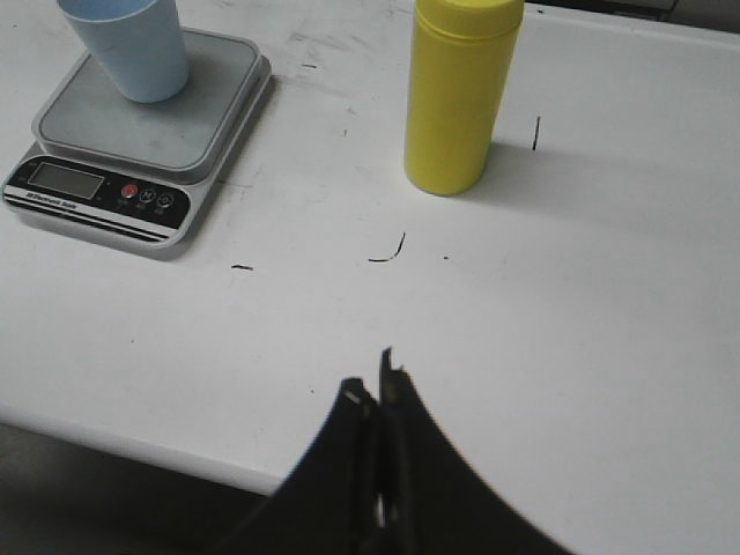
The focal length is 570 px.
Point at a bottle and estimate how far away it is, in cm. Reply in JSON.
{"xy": [464, 37], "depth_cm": 31.6}
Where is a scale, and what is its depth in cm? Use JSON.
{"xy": [119, 172], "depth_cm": 43.1}
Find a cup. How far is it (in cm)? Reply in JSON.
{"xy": [132, 37], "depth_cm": 37.9}
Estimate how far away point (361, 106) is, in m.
0.490
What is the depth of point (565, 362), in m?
0.371
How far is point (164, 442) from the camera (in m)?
0.349
